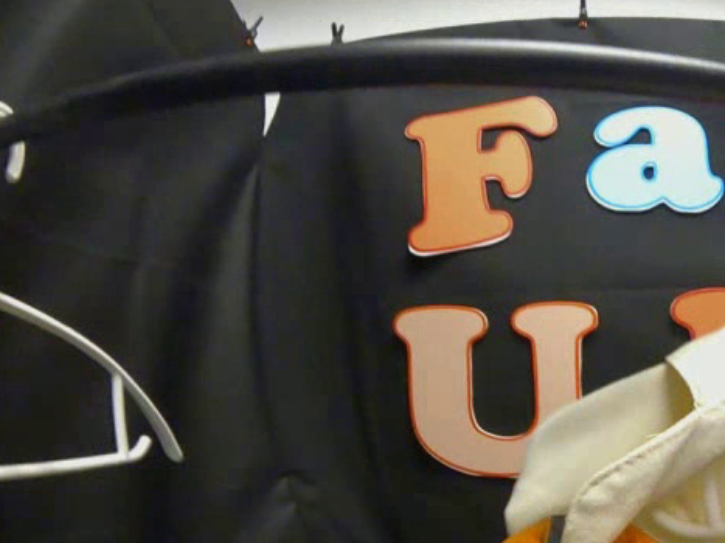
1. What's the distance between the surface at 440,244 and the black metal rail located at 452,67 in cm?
63.7 cm
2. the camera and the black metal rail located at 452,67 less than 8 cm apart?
no
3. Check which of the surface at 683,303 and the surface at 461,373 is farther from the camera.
the surface at 461,373
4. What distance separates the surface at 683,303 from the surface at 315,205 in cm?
66.7 cm
